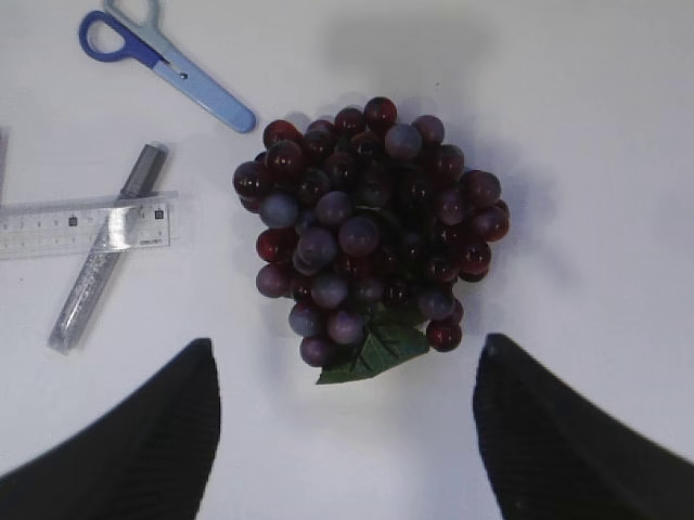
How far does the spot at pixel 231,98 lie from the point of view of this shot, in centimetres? 31.8 cm.
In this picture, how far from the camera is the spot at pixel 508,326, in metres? 0.304 m.
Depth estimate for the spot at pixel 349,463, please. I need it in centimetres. 30.4 cm.
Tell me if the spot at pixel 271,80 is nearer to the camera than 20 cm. Nope.
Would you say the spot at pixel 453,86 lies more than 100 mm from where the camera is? Yep.
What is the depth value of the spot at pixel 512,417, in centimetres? 9.7 cm.
